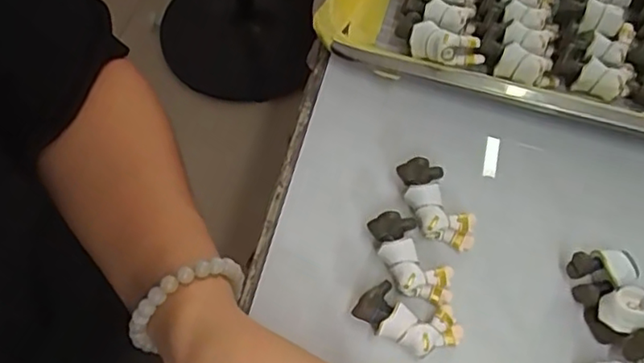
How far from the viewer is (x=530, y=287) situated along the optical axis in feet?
1.022

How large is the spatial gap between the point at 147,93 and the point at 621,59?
282 mm

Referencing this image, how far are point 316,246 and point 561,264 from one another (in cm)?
12.5

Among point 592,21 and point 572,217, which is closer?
point 572,217

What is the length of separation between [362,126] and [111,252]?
0.159 meters

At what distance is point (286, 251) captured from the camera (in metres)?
0.324

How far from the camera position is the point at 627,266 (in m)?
0.295

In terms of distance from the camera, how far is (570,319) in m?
0.302

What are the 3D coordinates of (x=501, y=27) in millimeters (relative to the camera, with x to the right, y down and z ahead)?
(105, -90, 362)

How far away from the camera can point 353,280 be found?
312mm

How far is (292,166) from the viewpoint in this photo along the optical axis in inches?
13.87

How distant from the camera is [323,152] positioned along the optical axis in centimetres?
35.8

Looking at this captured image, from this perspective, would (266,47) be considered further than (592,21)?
Yes

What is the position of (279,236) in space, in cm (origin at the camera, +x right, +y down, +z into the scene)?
(-2.3, 3.0, 32.9)

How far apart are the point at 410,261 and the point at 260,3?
132.8 cm

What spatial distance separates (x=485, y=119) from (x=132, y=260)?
0.705ft

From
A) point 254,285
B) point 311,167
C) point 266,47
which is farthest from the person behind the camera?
point 266,47

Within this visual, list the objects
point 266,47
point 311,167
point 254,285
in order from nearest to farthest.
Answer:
point 254,285, point 311,167, point 266,47

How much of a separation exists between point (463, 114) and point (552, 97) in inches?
2.06

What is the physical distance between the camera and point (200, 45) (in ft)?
5.753

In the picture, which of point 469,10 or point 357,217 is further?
point 469,10

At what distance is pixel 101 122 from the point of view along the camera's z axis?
0.334 m

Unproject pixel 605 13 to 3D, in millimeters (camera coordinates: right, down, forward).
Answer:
(169, -100, 367)
